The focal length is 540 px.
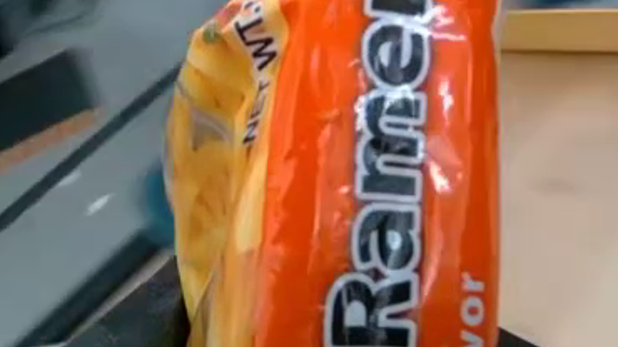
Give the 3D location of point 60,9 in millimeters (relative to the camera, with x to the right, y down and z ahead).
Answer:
(-1088, -725, 2261)

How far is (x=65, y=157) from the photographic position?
170.7 cm

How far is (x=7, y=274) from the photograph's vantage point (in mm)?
1455

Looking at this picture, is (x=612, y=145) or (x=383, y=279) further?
(x=612, y=145)

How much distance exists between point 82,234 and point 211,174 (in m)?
1.571

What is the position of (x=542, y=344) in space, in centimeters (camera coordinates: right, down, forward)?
(13.8, 10.3, 34.4)

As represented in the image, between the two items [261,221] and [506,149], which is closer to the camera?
[261,221]

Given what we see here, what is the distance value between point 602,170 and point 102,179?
1473 mm

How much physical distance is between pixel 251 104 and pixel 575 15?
1.444ft

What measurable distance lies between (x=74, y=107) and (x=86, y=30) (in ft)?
1.487

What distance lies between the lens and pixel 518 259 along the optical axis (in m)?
0.380

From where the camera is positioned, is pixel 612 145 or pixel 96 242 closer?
pixel 612 145

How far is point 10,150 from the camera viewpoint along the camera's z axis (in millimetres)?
1771

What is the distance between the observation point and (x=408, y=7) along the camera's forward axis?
0.216 ft

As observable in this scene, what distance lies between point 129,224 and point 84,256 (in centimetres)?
15.4

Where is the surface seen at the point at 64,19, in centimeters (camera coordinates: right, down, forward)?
(-104.9, -66.6, 221.2)

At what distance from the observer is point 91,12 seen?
220.7cm

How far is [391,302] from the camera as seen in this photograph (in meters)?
0.058

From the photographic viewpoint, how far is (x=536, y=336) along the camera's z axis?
0.348m

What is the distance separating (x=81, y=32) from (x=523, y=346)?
2347 millimetres

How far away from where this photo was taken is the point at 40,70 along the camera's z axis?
201.9 cm

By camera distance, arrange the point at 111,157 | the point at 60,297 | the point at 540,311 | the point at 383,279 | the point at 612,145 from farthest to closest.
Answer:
1. the point at 111,157
2. the point at 60,297
3. the point at 612,145
4. the point at 540,311
5. the point at 383,279

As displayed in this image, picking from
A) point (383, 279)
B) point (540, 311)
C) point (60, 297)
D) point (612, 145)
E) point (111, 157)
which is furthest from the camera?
point (111, 157)
